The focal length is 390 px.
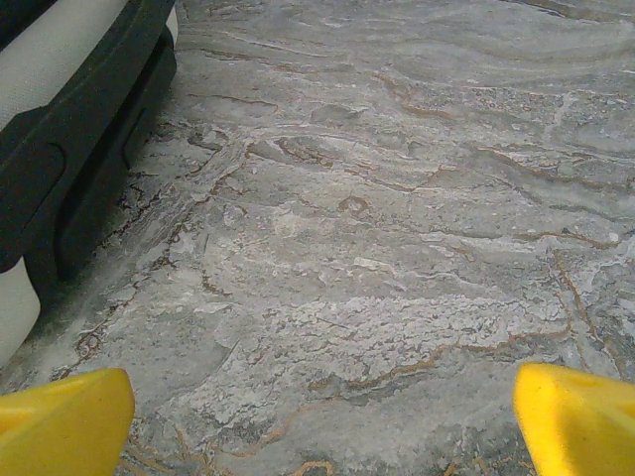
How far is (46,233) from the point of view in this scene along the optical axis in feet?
0.48

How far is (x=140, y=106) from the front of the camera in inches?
8.25

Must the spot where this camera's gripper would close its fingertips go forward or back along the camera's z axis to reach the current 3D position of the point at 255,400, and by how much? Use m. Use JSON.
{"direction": "forward", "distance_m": 0.052}

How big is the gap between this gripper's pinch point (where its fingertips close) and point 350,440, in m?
0.06

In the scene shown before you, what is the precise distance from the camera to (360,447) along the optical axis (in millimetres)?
134

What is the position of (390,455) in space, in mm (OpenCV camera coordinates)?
(25, 74, 132)

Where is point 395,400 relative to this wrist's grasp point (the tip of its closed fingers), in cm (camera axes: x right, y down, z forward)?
(2.7, 2.4, 4.9)

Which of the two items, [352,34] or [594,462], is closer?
[594,462]

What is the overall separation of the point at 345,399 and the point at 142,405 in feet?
0.25

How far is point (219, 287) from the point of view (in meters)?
0.17

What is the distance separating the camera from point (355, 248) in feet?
0.61

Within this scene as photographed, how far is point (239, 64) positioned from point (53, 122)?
18.5cm

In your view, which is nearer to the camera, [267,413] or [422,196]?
[267,413]

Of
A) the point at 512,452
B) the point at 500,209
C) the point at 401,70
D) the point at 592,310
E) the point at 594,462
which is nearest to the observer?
the point at 594,462

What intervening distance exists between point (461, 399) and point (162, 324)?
124mm

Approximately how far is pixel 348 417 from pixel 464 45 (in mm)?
281

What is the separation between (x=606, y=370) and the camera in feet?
0.47

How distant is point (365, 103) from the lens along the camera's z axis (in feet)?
0.83

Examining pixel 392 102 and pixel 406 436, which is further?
pixel 392 102

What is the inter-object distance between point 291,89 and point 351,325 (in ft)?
0.58

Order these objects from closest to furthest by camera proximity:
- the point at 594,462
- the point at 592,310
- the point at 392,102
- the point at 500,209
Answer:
the point at 594,462 < the point at 592,310 < the point at 500,209 < the point at 392,102

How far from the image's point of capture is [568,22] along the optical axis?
308mm

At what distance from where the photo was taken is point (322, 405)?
0.14 metres

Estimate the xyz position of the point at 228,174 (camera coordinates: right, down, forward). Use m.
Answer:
(-0.051, -0.037, 0.220)

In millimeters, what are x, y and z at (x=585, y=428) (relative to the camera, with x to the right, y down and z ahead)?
(49, 35, 70)

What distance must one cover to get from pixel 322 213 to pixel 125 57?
115 mm

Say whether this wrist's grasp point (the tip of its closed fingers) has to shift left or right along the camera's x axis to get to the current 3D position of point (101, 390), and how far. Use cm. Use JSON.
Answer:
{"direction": "left", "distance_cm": 4.8}
